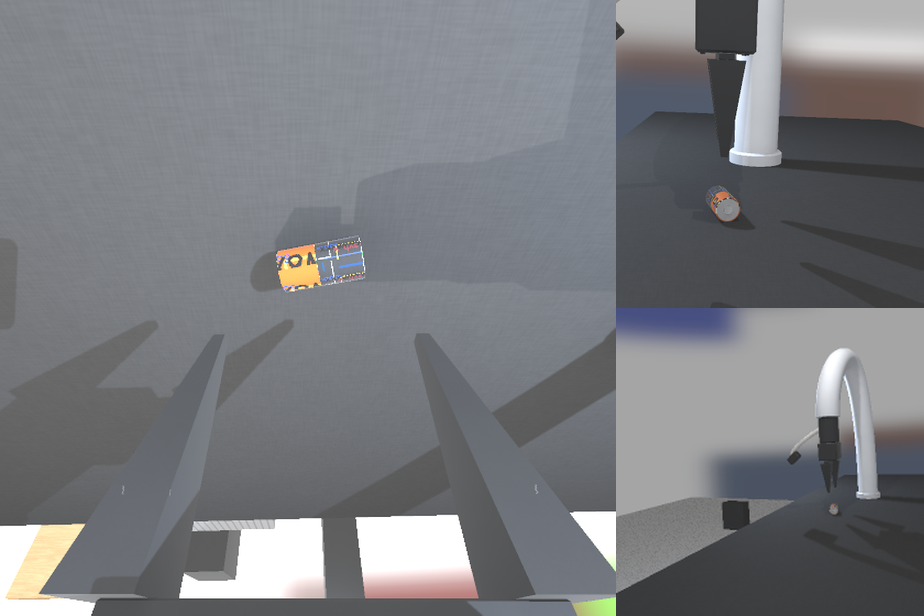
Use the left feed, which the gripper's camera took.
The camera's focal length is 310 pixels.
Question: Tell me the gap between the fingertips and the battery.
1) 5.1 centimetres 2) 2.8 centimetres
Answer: 1

